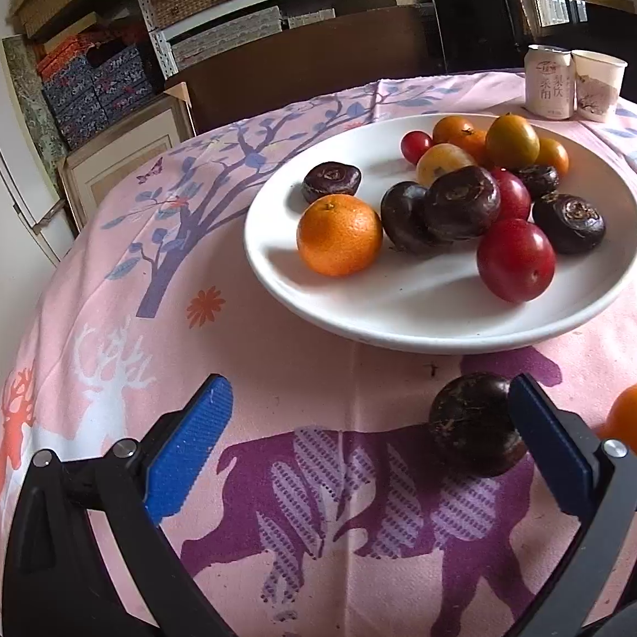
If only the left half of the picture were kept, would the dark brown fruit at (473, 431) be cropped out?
yes

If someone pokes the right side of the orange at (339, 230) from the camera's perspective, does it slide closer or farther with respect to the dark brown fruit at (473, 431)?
farther

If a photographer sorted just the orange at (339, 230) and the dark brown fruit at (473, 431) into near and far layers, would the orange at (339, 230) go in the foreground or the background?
the background

